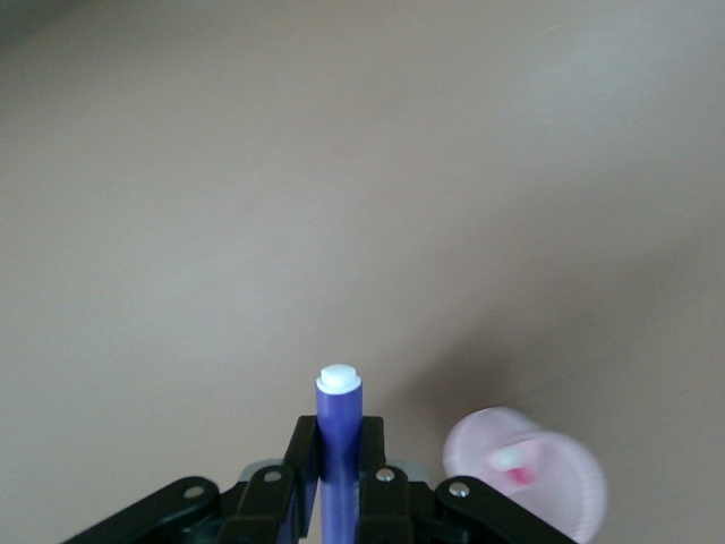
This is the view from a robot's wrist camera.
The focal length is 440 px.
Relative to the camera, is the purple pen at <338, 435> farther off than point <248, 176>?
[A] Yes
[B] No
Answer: [B] No
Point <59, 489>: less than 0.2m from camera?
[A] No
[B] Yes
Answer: [A] No
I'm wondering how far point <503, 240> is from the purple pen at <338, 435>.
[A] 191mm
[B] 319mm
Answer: [B] 319mm
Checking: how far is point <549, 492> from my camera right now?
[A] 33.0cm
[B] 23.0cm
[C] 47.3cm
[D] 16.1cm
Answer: [A] 33.0cm
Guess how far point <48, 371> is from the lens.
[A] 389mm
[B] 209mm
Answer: [A] 389mm
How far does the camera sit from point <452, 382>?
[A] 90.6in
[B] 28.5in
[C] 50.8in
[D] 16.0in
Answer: [D] 16.0in
